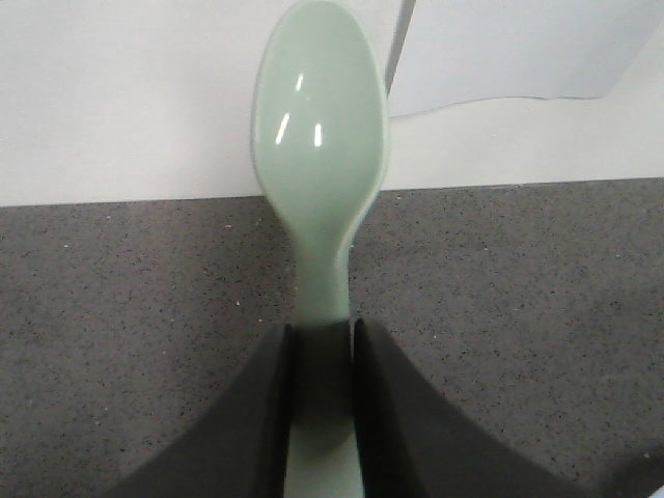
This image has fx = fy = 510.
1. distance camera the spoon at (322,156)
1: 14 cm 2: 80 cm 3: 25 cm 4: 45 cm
1
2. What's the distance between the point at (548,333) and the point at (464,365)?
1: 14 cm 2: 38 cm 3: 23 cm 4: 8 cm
4
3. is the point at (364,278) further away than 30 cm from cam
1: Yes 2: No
1
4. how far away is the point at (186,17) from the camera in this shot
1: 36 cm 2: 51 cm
1
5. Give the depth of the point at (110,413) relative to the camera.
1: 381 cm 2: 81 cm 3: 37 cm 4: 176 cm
3
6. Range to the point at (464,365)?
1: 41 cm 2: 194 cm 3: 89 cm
1
